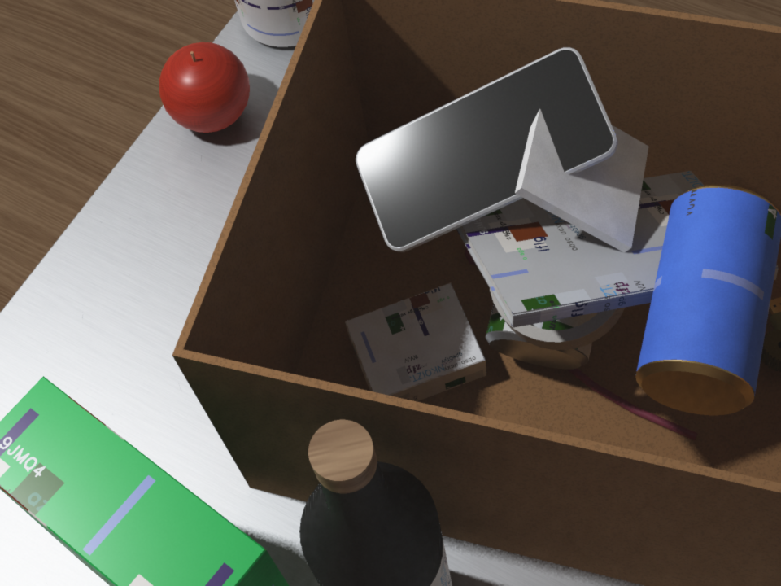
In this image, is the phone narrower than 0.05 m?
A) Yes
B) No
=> B) No
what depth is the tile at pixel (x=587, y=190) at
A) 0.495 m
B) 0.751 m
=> B) 0.751 m
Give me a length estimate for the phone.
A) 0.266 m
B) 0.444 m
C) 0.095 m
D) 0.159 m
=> D) 0.159 m
